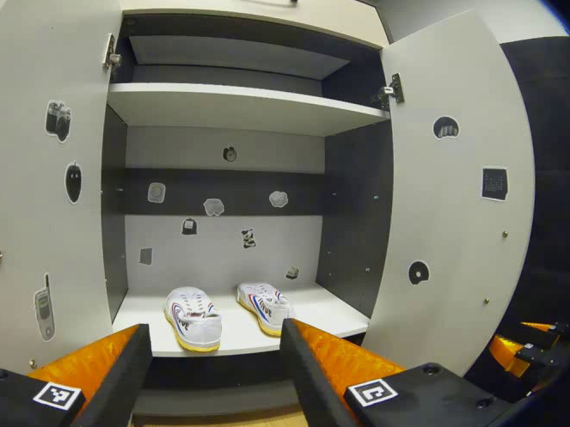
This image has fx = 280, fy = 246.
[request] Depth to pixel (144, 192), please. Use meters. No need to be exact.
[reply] ~0.28 m
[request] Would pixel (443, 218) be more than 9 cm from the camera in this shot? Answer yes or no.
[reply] yes
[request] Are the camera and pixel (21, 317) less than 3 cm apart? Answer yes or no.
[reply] no
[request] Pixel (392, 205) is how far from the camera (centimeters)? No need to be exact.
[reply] ~24 cm
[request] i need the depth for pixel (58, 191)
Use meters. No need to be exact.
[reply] ~0.08 m
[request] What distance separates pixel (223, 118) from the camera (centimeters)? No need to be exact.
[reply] ~26 cm
